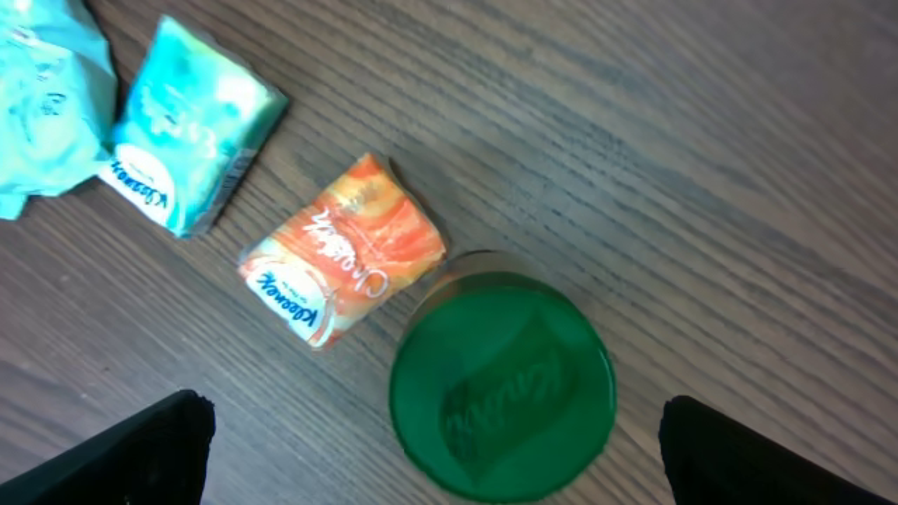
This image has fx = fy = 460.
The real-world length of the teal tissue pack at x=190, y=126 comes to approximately 7.3 cm.
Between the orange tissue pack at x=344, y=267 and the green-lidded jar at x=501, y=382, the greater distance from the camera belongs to the orange tissue pack.
